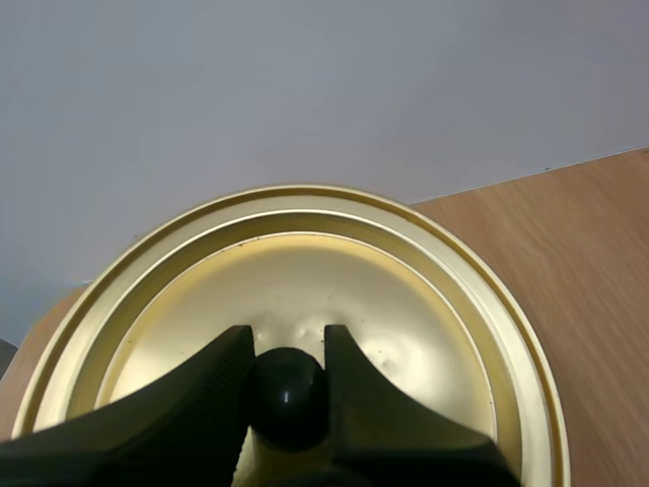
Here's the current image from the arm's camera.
Query: How much distance separates the camera from the spot at pixel <244, 197>?
Result: Approx. 16.2cm
Query: How far is the little black knob @ <289, 401> from me, looking through this camera?
Result: Approx. 10.5cm
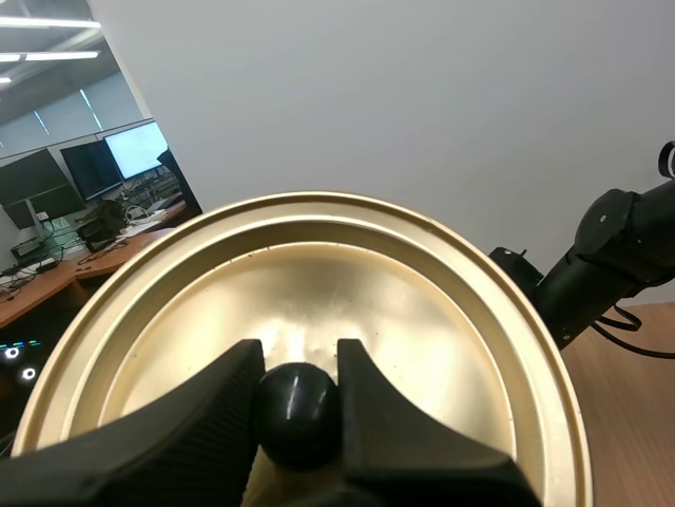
Query: How much distance separates the camera from the gold lid @ <422, 317>?
Result: Approx. 15.1cm
Query: How far is the spot at pixel <647, 475> from me, looking through this camera?
Result: Approx. 39.3cm
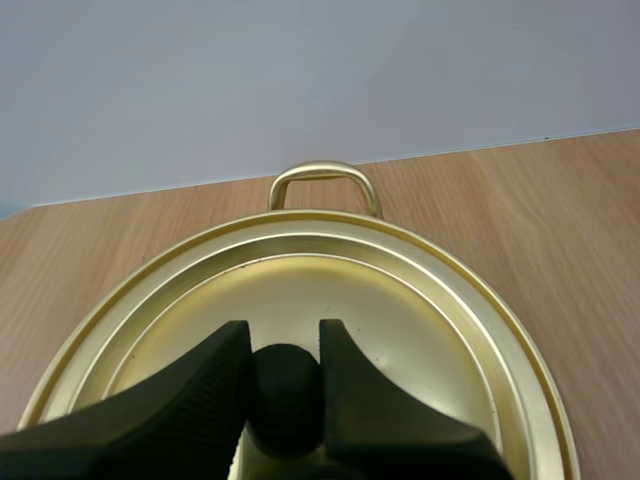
Query: How much distance separates the camera from the spot at pixel <161, 16>?
Result: Approx. 22.7cm
Query: How far is the black knob @ <285, 400> from me, looking through this camera?
Result: Approx. 10.3cm
